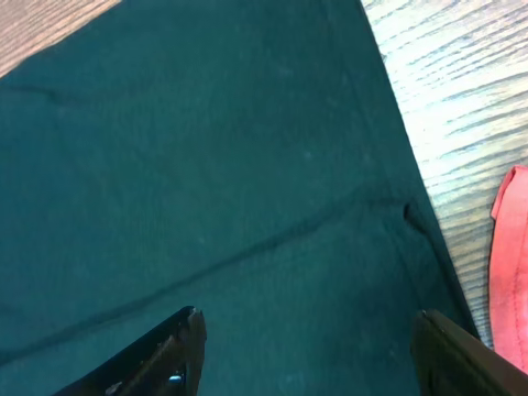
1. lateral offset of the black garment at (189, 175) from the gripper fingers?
Estimate: 7.7 centimetres to the left.
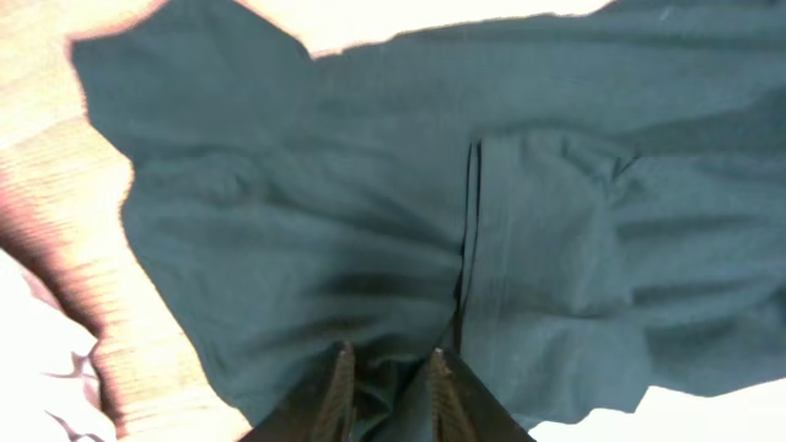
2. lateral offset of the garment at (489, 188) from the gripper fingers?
Estimate: 6.1 centimetres to the right.
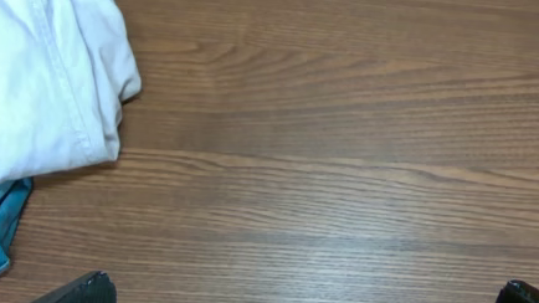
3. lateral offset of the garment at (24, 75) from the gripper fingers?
Estimate: 21.2 centimetres to the left.
